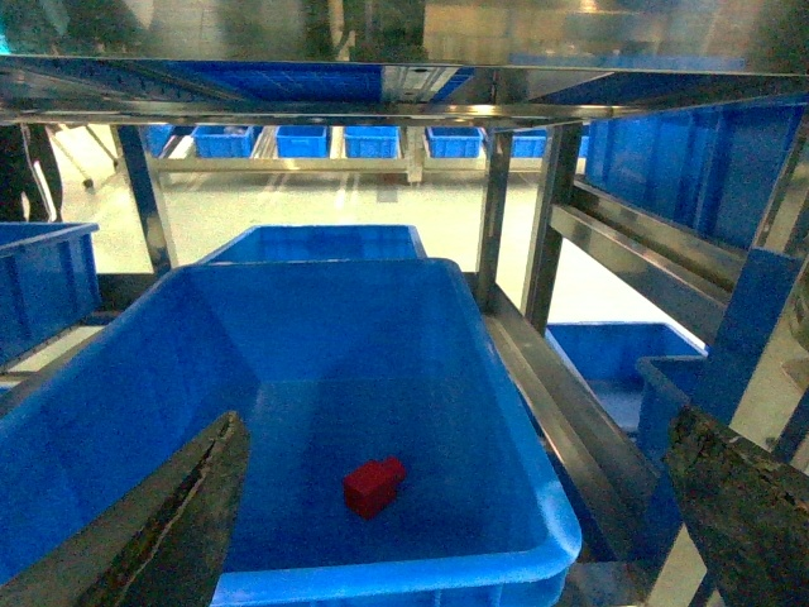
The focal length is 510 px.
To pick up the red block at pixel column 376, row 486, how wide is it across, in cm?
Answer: Somewhere near 4.4 cm.
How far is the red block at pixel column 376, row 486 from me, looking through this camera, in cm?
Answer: About 45.7 cm from the camera.
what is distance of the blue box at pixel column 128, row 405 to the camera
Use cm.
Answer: Somewhere near 44.7 cm.
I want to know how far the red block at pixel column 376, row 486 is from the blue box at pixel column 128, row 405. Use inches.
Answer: 9.0 in or so.
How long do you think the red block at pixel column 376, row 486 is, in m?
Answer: Around 0.062 m long.
